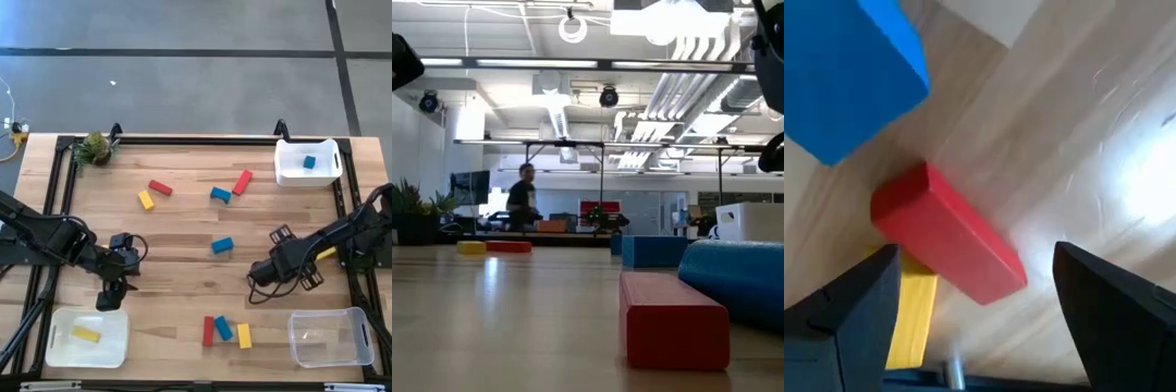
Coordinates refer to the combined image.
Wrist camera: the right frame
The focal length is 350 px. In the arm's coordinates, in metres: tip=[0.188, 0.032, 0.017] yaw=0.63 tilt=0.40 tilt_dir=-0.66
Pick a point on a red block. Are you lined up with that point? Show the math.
Red block: pixel (946, 235)
Going straight down, the gripper lands at: (969, 207)
Offset right in the picture ≈ -0.009 m
Offset up in the picture ≈ -0.007 m
Picture right, in the arm's axes = (cos(yaw), sin(yaw)) = (cos(0.63), sin(0.63)) = (0.808, 0.589)
Picture up, in the arm's axes = (-sin(yaw), cos(yaw)) = (-0.589, 0.808)
Move = offset right × picture right + offset up × picture up = -0.009 × (0.808, 0.589) + (-0.007) × (-0.589, 0.808) = (-0.003, -0.011) m
Goal = tip + move = (0.188, 0.032) + (-0.003, -0.011) = (0.185, 0.021) m
Distance to move = √((-0.003)² + (-0.011)²) = 0.011 m
Lined up (within 0.02 m)? 0.011 < 0.02, so yes
